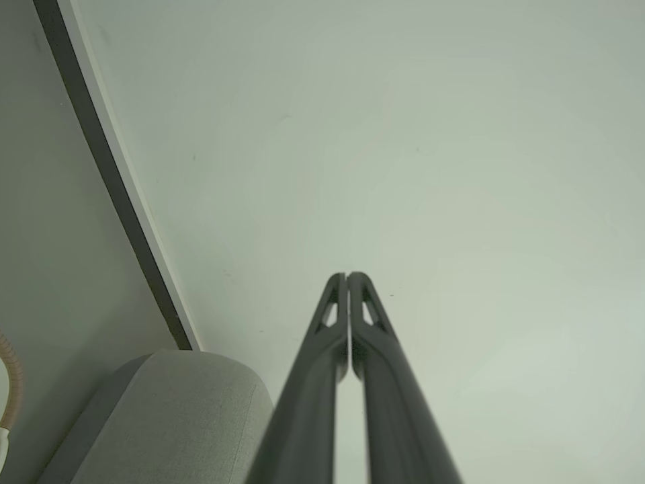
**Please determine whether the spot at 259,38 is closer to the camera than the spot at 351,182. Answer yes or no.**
Yes.

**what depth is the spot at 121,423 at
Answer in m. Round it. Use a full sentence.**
Relative to the camera, the spot at 121,423 sits at a depth of 0.53 metres.

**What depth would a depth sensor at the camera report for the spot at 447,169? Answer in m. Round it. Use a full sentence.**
From where the picture was taken, the spot at 447,169 is about 0.61 metres away.

